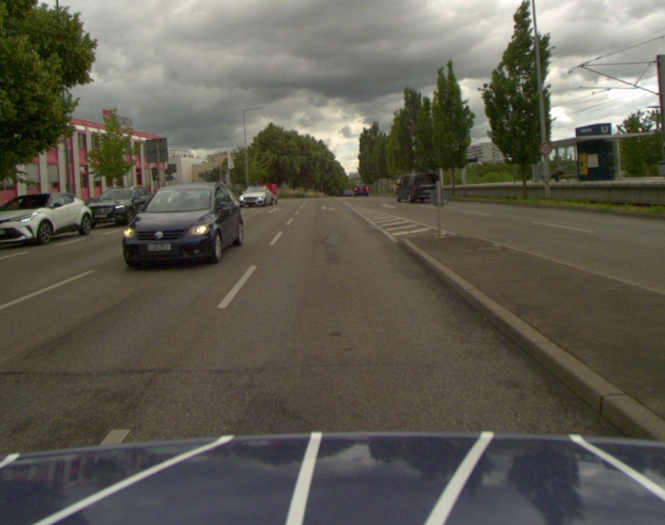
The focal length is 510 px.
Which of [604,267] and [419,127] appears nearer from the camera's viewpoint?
[604,267]

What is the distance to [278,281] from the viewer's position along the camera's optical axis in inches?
335

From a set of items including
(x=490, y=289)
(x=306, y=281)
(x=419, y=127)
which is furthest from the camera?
(x=419, y=127)

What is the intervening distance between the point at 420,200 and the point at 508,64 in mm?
9269

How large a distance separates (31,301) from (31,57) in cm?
986

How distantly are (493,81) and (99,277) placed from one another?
2248 cm

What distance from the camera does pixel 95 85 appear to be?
58.1 ft

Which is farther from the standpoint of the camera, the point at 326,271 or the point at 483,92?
the point at 483,92

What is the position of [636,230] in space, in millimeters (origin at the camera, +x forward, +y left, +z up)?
(13547, -7988, 900)

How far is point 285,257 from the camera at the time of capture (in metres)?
10.9

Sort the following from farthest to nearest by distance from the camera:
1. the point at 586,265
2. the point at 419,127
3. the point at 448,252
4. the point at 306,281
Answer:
1. the point at 419,127
2. the point at 448,252
3. the point at 586,265
4. the point at 306,281

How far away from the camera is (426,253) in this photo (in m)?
9.89

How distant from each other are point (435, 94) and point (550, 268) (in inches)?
1417

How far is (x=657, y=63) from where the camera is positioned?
25000 millimetres

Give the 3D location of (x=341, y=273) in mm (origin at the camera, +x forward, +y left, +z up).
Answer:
(9031, -158, -149)

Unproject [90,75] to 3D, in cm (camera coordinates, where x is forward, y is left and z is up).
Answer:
(1722, 876, 673)

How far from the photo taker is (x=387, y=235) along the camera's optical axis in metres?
14.2

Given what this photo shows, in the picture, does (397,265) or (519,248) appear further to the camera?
(519,248)

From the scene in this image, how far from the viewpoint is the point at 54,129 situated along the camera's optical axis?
745 inches

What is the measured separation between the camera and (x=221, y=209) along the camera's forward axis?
1012cm

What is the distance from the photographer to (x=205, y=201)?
423 inches

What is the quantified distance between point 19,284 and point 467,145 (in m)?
31.4

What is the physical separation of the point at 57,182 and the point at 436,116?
31.2 metres
